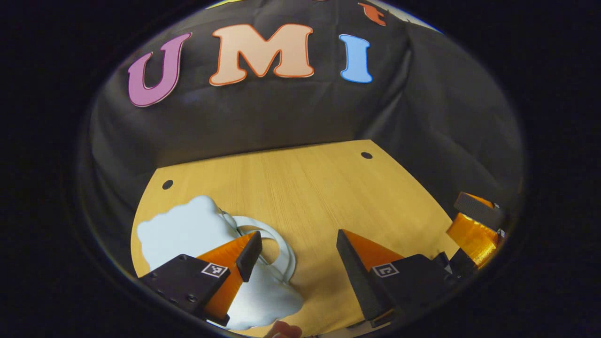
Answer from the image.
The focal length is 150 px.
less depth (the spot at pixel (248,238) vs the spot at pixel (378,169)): The spot at pixel (248,238)
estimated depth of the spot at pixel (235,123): 45.3cm
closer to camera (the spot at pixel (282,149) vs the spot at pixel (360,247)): The spot at pixel (360,247)
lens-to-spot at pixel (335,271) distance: 23.0cm
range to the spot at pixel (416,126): 56.2cm
